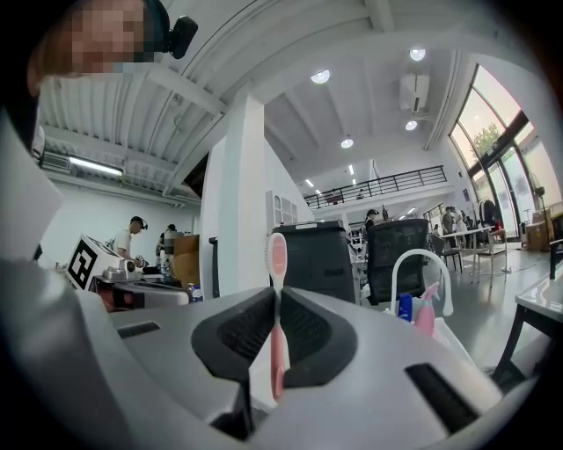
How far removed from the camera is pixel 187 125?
139.6 centimetres

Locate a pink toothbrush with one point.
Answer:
(277, 256)

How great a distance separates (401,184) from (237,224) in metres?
6.331

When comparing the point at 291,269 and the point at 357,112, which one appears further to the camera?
the point at 357,112

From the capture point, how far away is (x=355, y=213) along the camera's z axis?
200.10 inches

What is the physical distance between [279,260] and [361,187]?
21.011 feet

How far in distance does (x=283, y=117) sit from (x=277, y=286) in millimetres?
5492

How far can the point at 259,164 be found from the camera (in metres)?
0.906

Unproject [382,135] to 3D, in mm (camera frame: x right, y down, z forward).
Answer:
(4235, -3697, 4252)

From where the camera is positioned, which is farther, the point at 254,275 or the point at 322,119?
the point at 322,119

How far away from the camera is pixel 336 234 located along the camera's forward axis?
81.3 centimetres

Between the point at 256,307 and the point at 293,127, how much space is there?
583.8cm

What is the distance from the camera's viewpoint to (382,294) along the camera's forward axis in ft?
2.518

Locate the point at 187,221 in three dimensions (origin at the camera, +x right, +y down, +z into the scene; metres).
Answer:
(-2.723, -0.026, 3.373)

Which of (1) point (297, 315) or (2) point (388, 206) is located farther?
(2) point (388, 206)

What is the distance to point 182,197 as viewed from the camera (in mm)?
2982

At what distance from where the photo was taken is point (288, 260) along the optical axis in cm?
83.6

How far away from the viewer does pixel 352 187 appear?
18.125 feet
